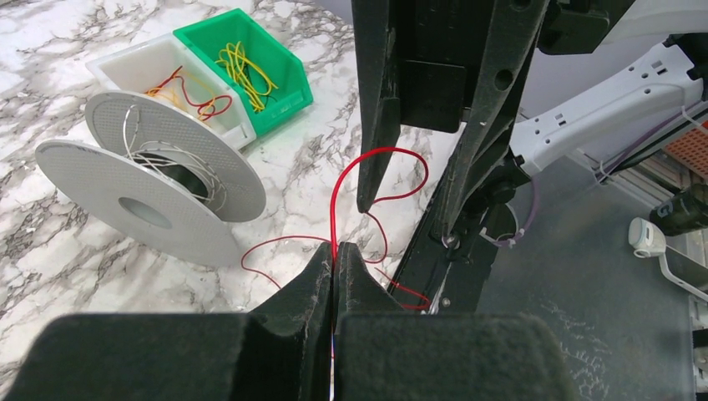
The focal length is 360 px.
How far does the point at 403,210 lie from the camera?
575 millimetres

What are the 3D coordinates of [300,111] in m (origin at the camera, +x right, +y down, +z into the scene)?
(-0.095, -0.157, 0.609)

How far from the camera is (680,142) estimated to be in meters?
0.809

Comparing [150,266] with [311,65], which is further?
[311,65]

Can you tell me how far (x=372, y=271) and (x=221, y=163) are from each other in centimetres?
25.8

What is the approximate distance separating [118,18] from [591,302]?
913mm

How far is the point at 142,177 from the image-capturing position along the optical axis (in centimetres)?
28.6

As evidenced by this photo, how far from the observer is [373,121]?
0.629ft

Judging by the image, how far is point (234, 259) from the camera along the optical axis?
0.379 meters

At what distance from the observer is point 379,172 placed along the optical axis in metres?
0.212

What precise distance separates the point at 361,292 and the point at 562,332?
1.920 feet

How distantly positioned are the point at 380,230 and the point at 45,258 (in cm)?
41.1

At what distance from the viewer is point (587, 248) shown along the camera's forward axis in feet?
2.129

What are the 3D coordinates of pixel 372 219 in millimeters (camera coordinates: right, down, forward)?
(23, 22, 551)

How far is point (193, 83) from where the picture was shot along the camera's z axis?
52.5cm

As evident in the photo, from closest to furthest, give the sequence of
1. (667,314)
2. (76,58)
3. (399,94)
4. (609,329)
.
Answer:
(399,94), (76,58), (609,329), (667,314)

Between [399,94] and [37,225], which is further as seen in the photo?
[37,225]
